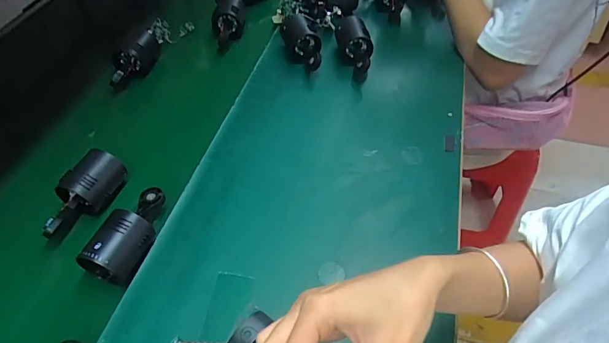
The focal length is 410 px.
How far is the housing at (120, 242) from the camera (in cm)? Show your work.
Edges: (163, 192), (97, 277)
Actual size ≈ 12.1 cm
Apparent size = √((163 − 97)² + (277 − 192)²) = 108 px
Depth = focal length × actual size / apparent size = 410 × 12.1 / 108 = 45.9 cm
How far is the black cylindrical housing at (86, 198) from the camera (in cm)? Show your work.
Edges: (118, 159), (43, 235)
Actual size ≈ 13.2 cm
Apparent size = √((118 − 43)² + (235 − 159)²) = 107 px
Depth = focal length × actual size / apparent size = 410 × 13.2 / 107 = 50.6 cm
